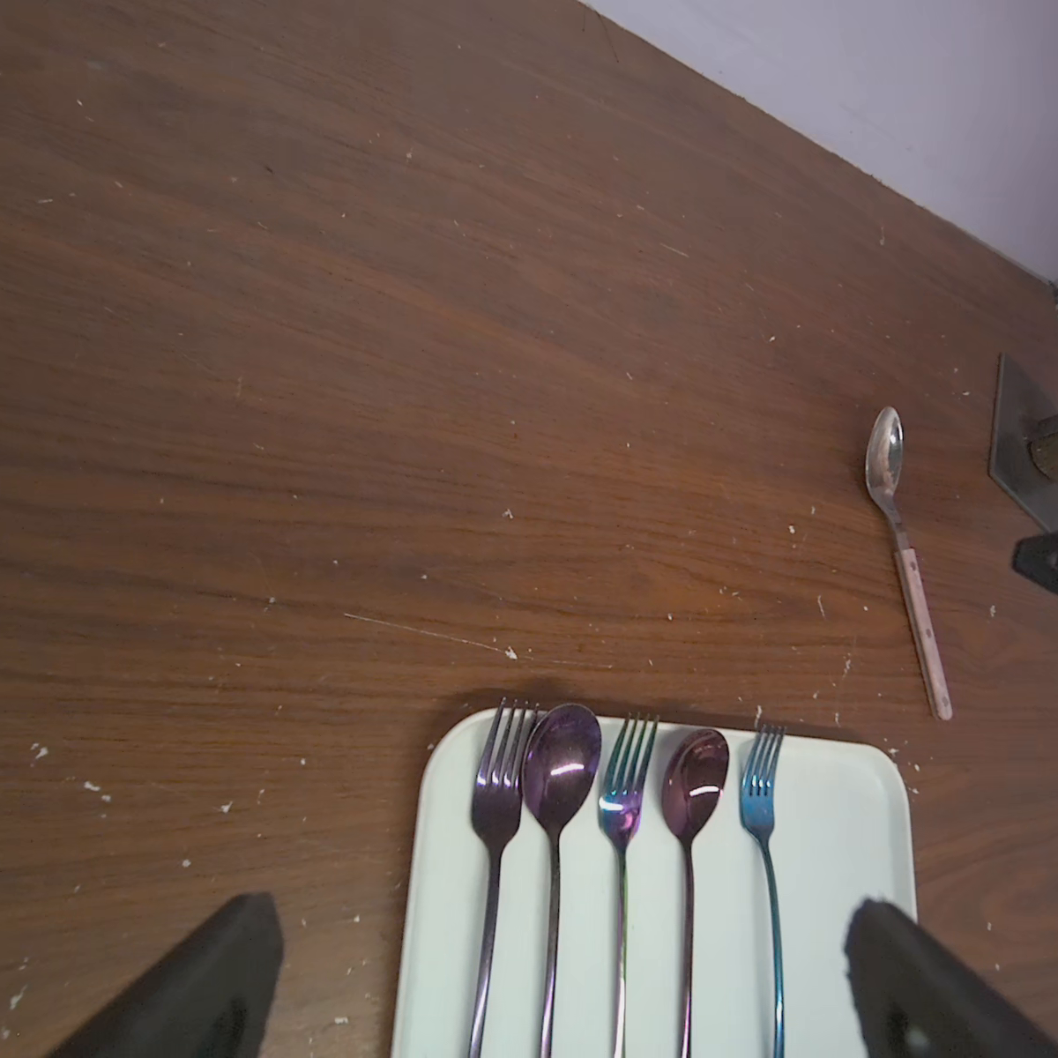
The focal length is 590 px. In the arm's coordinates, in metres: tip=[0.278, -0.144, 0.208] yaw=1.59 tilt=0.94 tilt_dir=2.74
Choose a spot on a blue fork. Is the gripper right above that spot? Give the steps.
Blue fork: at (761, 796)
Spot straight below the gripper: (337, 836)
Offset right in the picture ≈ 0.231 m
Offset up in the picture ≈ 0.015 m
Picture right, in the arm's axes = (cos(yaw), sin(yaw)) = (cos(1.59), sin(1.59)) = (-0.019, 1.000)
Picture up, in the arm's axes = (-sin(yaw), cos(yaw)) = (-1.000, -0.019)
Move = offset right · picture right + offset up · picture up = 0.231 · (-0.019, 1.000) + 0.015 · (-1.000, -0.019) = (-0.019, 0.231) m
Target = tip + move = (0.278, -0.144) + (-0.019, 0.231) = (0.259, 0.087) m
Distance to move = √((-0.019)² + 0.231²) = 0.232 m
Lined up (within 0.02 m)? 0.232 ≥ 0.02, so no
